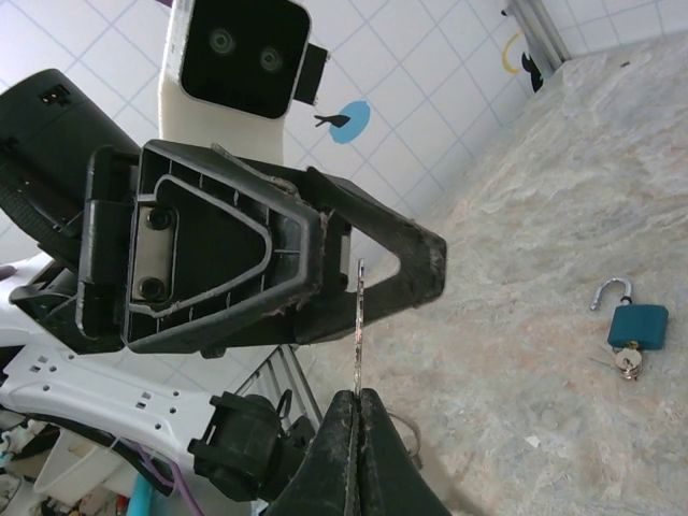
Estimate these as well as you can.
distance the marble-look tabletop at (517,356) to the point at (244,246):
35.0 cm
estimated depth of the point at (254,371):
76.9 cm
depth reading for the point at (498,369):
41.3 cm
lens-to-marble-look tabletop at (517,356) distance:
40.7 cm
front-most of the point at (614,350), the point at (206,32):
the point at (206,32)
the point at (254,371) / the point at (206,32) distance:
69.7 cm
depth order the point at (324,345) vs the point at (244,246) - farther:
the point at (324,345)
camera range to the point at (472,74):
76.1 cm
